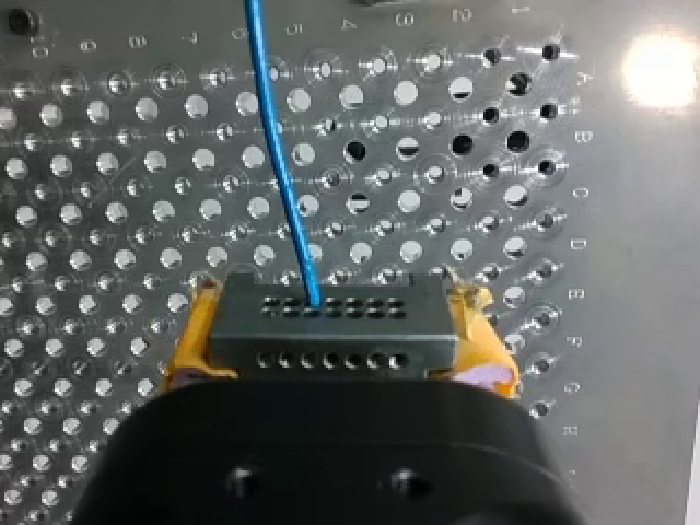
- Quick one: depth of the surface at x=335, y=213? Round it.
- It's 0.27 m away.
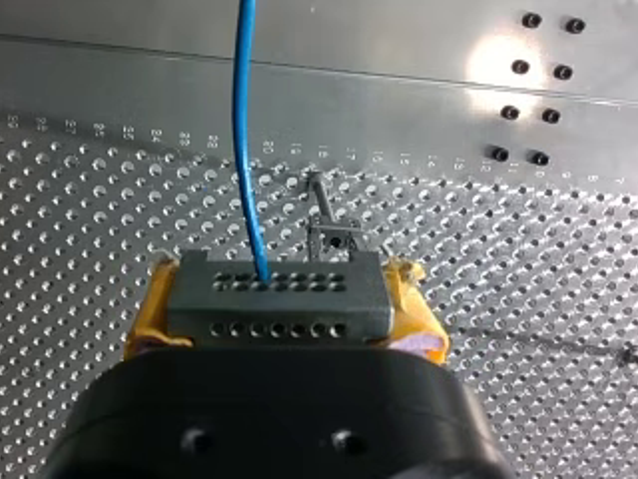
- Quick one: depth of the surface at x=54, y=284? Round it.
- It's 0.48 m away.
